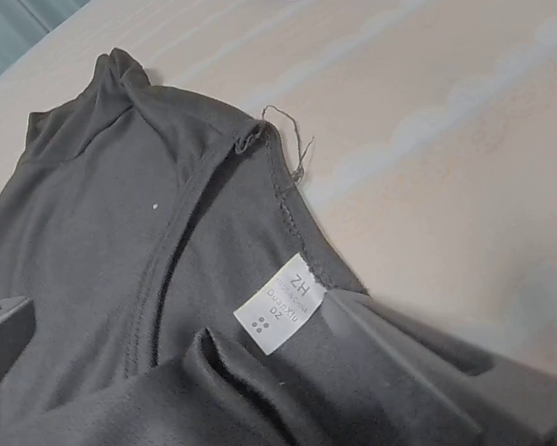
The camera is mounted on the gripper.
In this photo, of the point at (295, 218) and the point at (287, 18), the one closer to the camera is the point at (295, 218).
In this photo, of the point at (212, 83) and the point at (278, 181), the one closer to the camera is the point at (278, 181).
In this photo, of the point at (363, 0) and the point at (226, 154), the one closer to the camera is the point at (226, 154).
